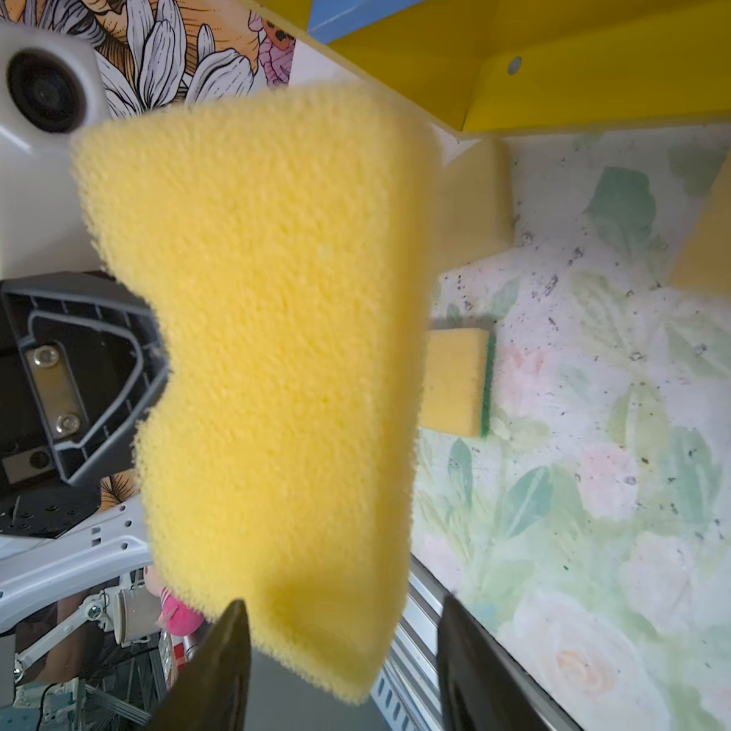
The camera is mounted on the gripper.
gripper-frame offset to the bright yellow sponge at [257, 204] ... 13 mm left, 82 mm up, 12 mm forward
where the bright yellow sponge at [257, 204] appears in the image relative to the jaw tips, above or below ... above
